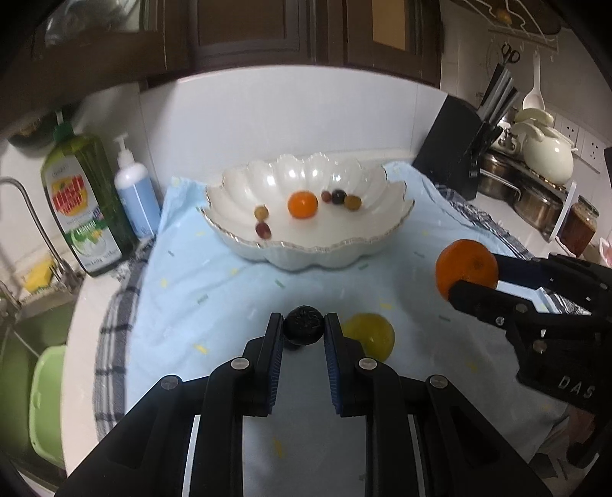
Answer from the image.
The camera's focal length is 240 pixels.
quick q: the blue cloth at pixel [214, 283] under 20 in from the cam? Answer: yes
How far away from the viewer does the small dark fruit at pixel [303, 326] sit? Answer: 11.5 cm.
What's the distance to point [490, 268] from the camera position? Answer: Maybe 11.1 cm.
